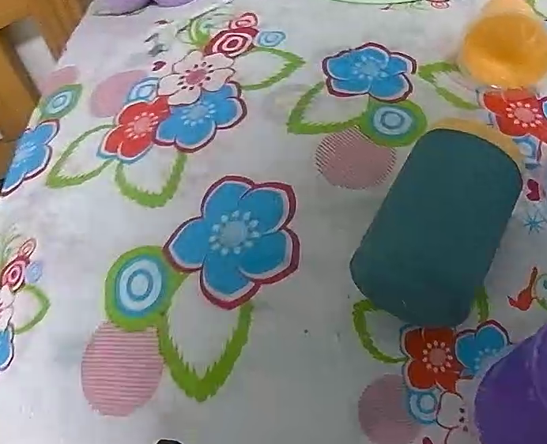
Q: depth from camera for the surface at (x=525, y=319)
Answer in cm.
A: 24 cm
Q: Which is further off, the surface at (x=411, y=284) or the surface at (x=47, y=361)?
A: the surface at (x=47, y=361)
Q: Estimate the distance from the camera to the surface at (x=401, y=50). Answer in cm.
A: 40 cm
